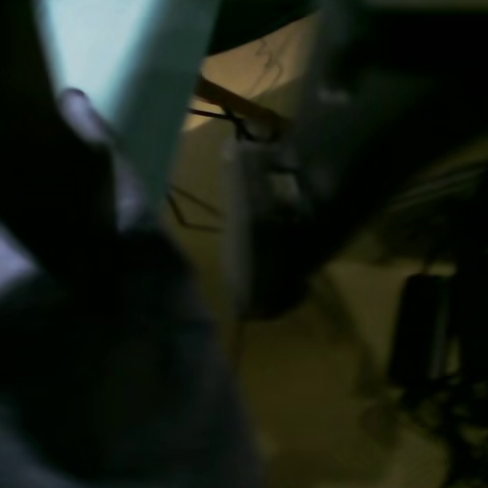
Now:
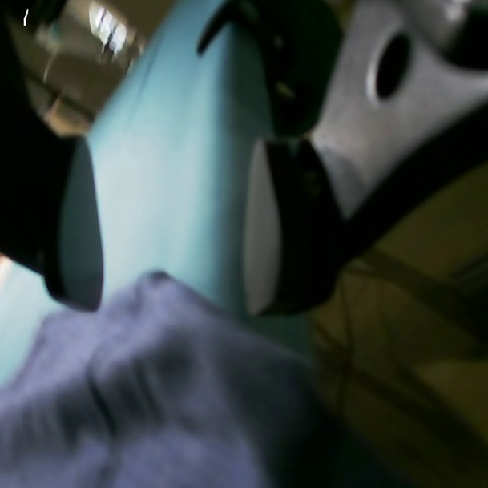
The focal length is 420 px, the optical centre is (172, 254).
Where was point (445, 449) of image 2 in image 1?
[324, 328]
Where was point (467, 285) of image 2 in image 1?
[396, 204]
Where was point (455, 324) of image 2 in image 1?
[372, 235]
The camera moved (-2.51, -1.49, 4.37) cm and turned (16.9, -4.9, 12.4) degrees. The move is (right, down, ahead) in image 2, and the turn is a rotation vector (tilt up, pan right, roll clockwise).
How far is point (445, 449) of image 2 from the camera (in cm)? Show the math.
Match in image 1: (324, 328)
Lens distortion: too large to triangulate
Depth by eye ~ 75.8 cm
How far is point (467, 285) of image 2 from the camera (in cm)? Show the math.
Match in image 1: (396, 204)
Lens distortion: too large to triangulate
Depth by eye ~ 87.2 cm
